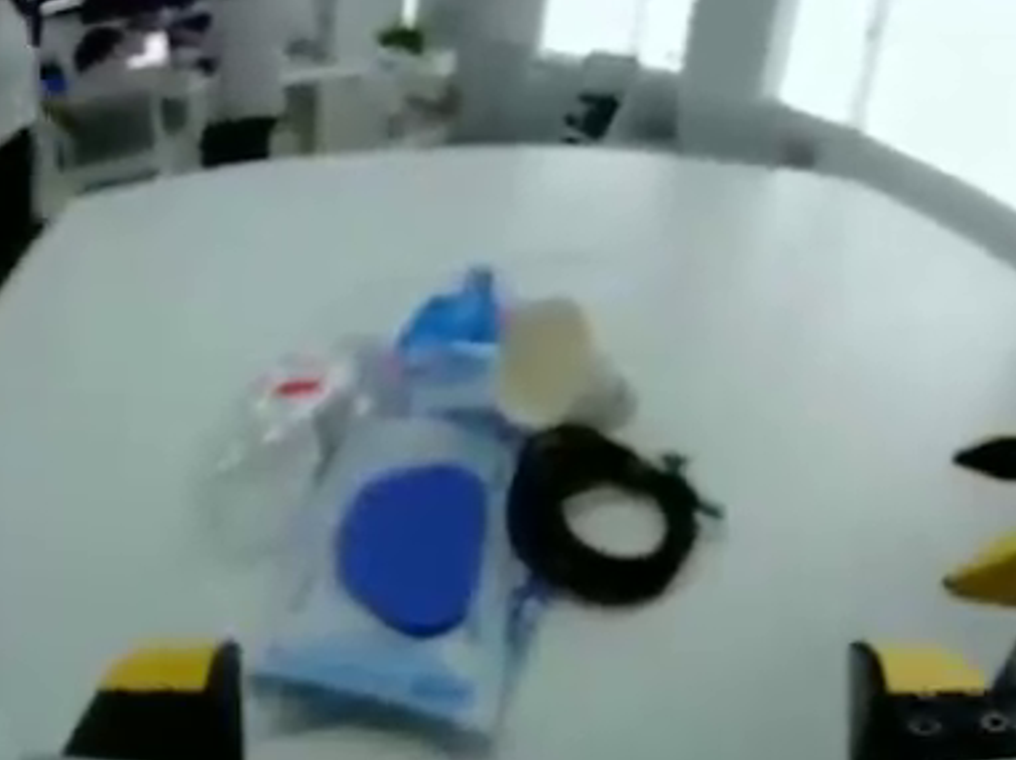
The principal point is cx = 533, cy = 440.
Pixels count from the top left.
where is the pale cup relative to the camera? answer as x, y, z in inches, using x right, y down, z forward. 0.2, -1.3, 12.3
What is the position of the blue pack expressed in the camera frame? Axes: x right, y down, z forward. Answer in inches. -2.6, -2.8, 16.5
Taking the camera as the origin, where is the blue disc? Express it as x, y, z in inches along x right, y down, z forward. -2.4, 2.5, 10.6
